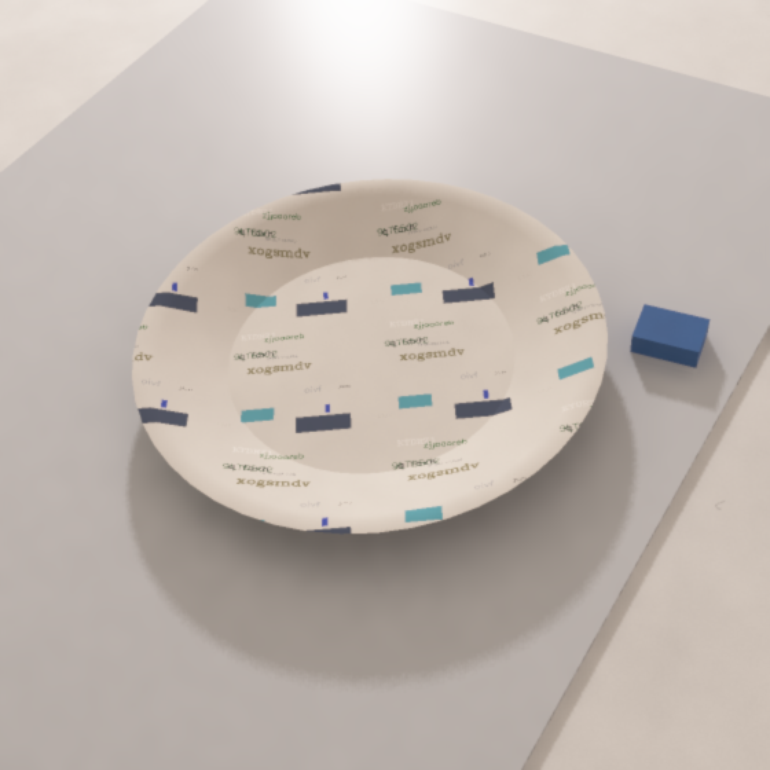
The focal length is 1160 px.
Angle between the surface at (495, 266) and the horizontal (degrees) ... 24
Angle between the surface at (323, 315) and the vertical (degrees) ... 90
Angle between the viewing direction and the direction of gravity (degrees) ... 41
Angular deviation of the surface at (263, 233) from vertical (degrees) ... 65
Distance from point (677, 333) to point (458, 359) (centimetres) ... 8
